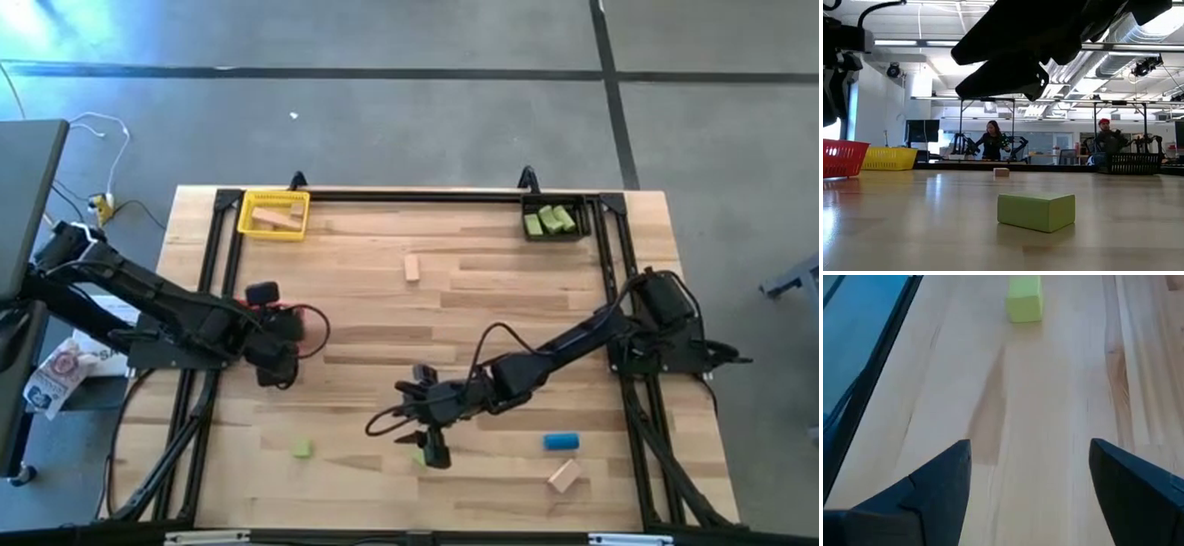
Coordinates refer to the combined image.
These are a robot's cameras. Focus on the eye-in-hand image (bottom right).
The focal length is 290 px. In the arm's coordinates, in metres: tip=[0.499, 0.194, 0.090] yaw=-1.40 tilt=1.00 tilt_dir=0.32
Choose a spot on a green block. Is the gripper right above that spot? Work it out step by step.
Green block: pixel (1025, 296)
Spot straight below the gripper: (1056, 514)
Error right in the image ≈ -0.006 m
Error up in the image ≈ 0.173 m
Image right, in the arm's axes = (cos(yaw), sin(yaw)) = (cos(-1.40), sin(-1.40)) = (0.170, -0.985)
Image up, in the arm's axes = (-sin(yaw), cos(yaw)) = (0.985, 0.170)
Move = error right × image right + error up × image up = -0.006 × (0.170, -0.985) + 0.173 × (0.985, 0.170) = (0.169, 0.035) m
Target = tip + move = (0.499, 0.194) + (0.169, 0.035) = (0.668, 0.229) m
Length of the move = √(0.169² + 0.035²) = 0.173 m
Lined up (within 0.02 m)? 0.173 ≥ 0.02, so no
